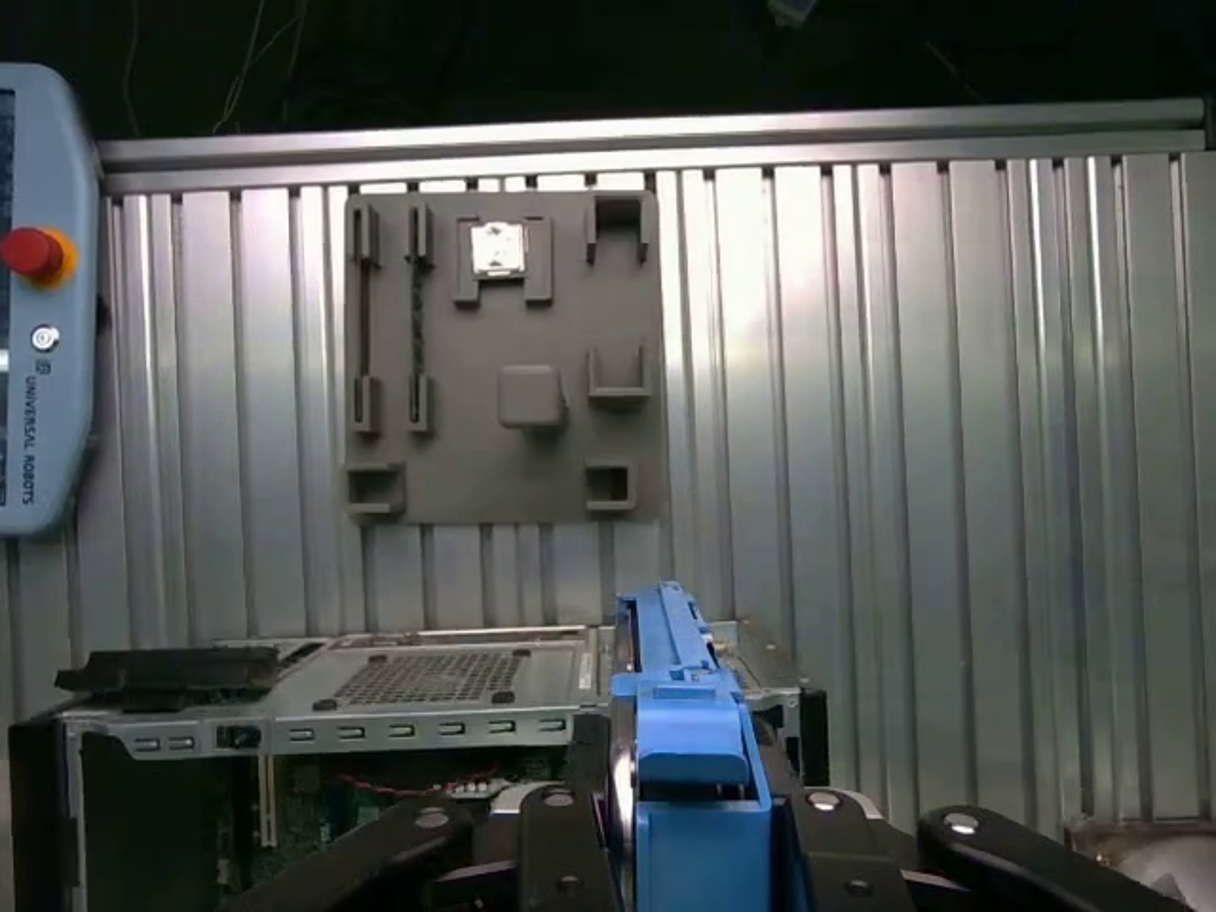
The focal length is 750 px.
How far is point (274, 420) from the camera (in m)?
0.502
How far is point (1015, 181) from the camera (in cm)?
50.9
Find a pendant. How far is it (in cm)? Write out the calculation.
Pixel: (38, 306)
Edges: (50, 71), (50, 529)
Apparent span = 529 - 71 = 458 px
Physical span ≈ 28.7 cm
Distance = focal length · physical span / apparent span = 750 · 28.7 / 458 = 47.0 cm
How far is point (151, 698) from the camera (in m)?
0.342
